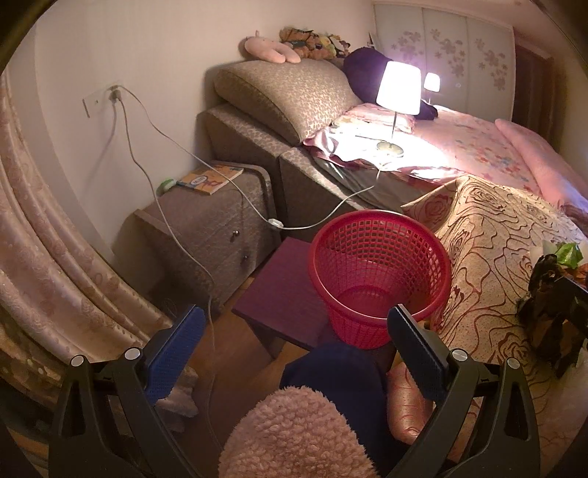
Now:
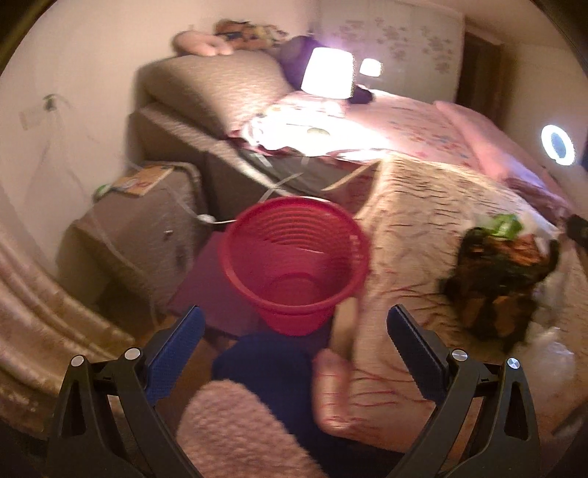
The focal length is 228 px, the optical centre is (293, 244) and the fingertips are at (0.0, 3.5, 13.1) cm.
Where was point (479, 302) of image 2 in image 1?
[546, 325]
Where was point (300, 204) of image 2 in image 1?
[384, 218]
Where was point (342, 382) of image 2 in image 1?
[417, 395]
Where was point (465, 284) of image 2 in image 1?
[538, 307]
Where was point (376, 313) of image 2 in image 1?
[463, 329]
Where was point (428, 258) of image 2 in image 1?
[505, 281]
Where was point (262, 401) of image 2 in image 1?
[338, 411]
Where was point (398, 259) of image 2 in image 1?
[481, 280]
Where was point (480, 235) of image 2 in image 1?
[552, 261]
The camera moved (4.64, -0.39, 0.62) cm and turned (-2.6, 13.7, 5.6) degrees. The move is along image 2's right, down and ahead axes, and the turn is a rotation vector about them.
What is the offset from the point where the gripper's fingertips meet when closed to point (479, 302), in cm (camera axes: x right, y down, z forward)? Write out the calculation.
Same point in image 1: (546, 325)
Lens distortion: too large to triangulate
Estimated depth ≈ 13.3 cm
Right of the camera ≈ 14.9 cm
Down from the camera ≈ 4.7 cm
From the fingertips = (right, down, depth) − fingertips = (14.9, 4.7, 13.3) − (0.0, 3.5, 13.1) = (14.9, 1.2, 0.2) cm
Would closing now pinch that exact spot? no
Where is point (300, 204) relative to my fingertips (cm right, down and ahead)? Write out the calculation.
Same point in image 1: (384, 218)
Lens distortion: too large to triangulate
Estimated depth ≈ 37.9 cm
Right of the camera ≈ 1.1 cm
Down from the camera ≈ -6.8 cm
From the fingertips = (right, down, depth) − fingertips = (1.1, -6.8, 37.9) − (0.0, 3.5, 13.1) = (1.1, -10.3, 24.8) cm
Would closing now pinch that exact spot? no
